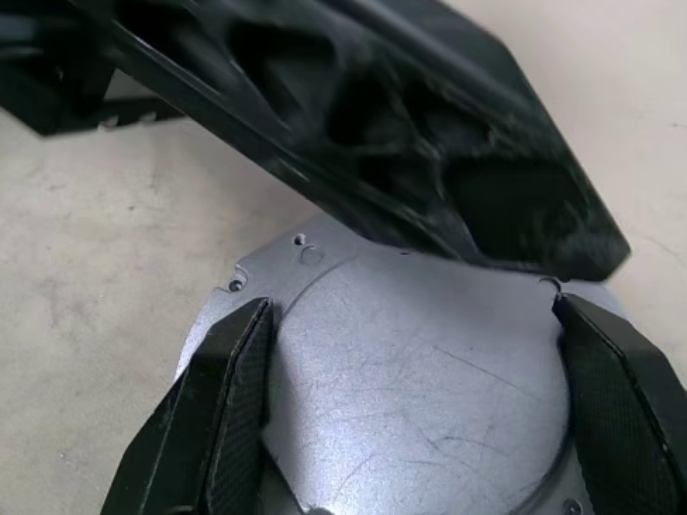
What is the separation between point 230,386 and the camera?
3.00 inches

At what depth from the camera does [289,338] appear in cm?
9.8

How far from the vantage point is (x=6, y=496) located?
104 mm

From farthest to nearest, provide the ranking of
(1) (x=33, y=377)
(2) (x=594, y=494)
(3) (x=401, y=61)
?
(1) (x=33, y=377)
(2) (x=594, y=494)
(3) (x=401, y=61)

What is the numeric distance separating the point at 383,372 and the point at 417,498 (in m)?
0.020

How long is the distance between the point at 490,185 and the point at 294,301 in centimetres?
4.6

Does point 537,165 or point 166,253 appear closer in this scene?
point 537,165

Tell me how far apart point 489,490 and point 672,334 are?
0.219 ft

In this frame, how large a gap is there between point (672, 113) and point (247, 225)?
0.129 meters

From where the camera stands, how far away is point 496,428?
8.9cm

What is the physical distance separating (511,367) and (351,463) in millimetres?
31

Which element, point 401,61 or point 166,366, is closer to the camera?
point 401,61

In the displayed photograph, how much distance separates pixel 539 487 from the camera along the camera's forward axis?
0.278 ft

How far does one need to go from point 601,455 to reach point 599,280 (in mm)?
25

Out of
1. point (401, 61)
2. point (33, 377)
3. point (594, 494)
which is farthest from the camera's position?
point (33, 377)

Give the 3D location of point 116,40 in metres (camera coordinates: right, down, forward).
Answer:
(-0.030, -0.028, 0.071)

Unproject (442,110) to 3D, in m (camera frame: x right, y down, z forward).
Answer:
(0.011, -0.017, 0.063)

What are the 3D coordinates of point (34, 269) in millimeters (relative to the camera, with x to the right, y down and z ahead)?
(-72, 3, 131)

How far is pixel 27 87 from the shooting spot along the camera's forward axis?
0.273 ft

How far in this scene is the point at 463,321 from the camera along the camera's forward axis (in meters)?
0.097

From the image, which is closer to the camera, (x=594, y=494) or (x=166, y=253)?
(x=594, y=494)

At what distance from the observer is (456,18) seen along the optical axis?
0.199 ft

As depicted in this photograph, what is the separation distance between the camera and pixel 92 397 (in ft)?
0.376
